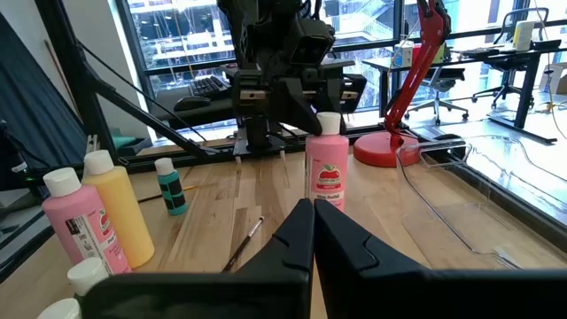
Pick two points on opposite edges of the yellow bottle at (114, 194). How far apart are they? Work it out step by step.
Actual size ≈ 16.4 cm
Edge pixels: (91, 152), (150, 258)
Size in the image = √((150 − 91)² + (258 − 152)²) = 121 px
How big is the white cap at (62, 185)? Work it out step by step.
Actual size ≈ 2.8 cm
Edge pixels: (56, 170), (67, 194)
Size in the image = √((67 − 56)² + (194 − 170)²) = 26 px
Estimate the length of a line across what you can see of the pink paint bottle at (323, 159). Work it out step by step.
Actual size ≈ 4.6 cm
Edge pixels: (306, 159), (346, 161)
Size in the image = √((346 − 306)² + (161 − 159)²) = 40 px
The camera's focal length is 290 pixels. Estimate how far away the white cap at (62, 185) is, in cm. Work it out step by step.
Depth = focal length × actual size ÷ size in the image = 290 × 2.8 ÷ 26 = 31.2 cm
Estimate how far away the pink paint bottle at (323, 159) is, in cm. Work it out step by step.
Depth = focal length × actual size ÷ size in the image = 290 × 4.6 ÷ 40 = 33.4 cm
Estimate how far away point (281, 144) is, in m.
0.710
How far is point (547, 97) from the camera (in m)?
3.146
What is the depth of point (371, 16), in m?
3.282
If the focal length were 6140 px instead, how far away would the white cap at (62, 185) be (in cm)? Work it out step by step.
Depth = focal length × actual size ÷ size in the image = 6140 × 2.8 ÷ 26 = 661.2 cm
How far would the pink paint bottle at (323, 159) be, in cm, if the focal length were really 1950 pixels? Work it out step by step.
Depth = focal length × actual size ÷ size in the image = 1950 × 4.6 ÷ 40 = 224.2 cm
